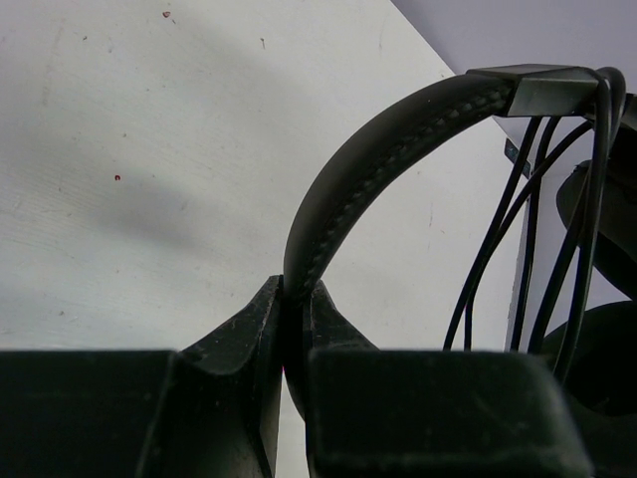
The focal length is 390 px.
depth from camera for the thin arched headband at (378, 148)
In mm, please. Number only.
102
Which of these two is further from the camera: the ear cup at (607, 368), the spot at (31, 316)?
spot at (31, 316)
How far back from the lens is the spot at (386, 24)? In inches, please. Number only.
19.0
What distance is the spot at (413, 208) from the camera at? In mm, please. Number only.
520
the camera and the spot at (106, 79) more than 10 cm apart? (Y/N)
Y.
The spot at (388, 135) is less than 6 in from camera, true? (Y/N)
Y.
